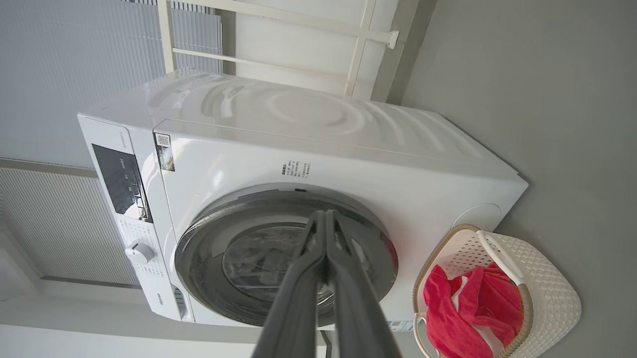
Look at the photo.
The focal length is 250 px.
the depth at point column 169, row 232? 0.51m.
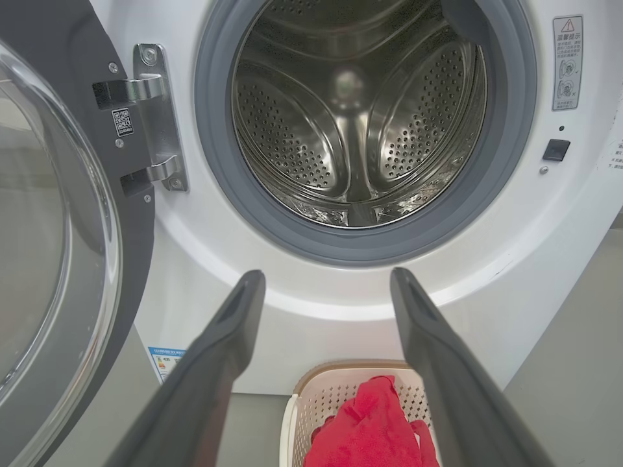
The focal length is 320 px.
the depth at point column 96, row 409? 0.51m.
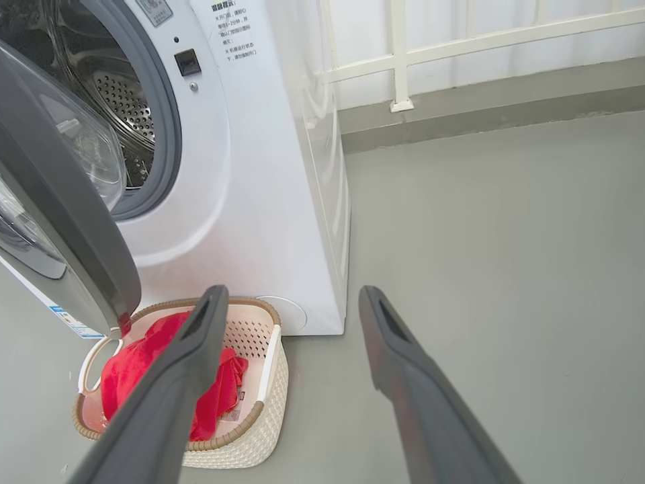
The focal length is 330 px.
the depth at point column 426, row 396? 0.07m.
